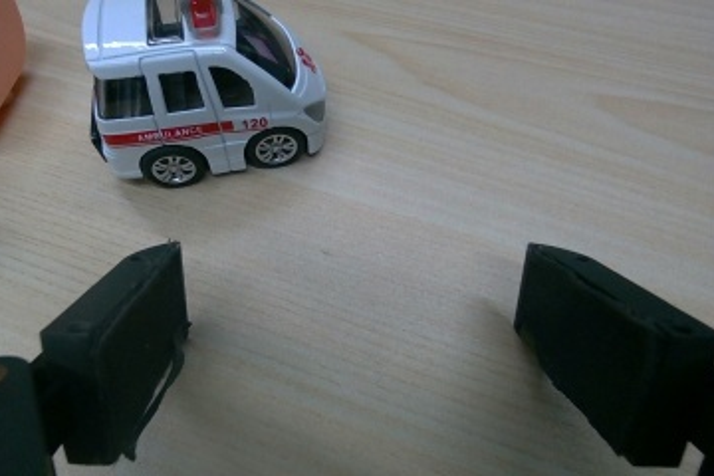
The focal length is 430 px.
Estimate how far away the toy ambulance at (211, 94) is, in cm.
10.6
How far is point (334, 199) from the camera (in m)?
0.12
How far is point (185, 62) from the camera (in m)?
0.10
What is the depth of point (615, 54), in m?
0.15
